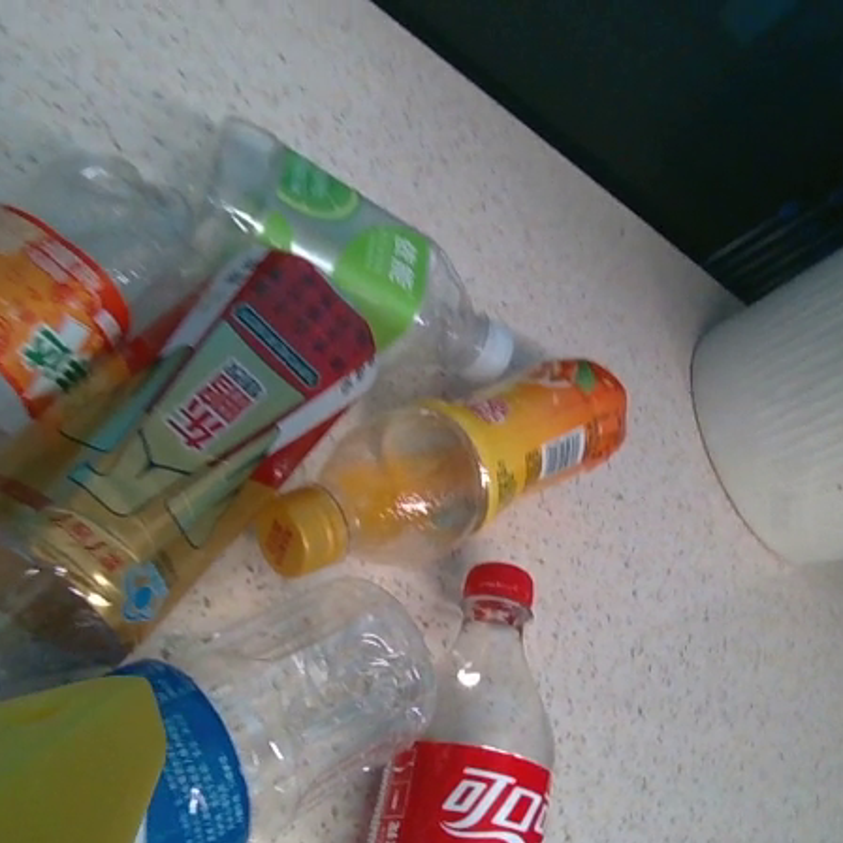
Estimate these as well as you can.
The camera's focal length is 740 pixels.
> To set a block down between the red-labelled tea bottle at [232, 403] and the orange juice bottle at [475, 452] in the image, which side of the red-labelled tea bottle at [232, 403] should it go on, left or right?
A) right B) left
A)
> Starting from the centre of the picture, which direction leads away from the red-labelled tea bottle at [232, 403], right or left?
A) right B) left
A)
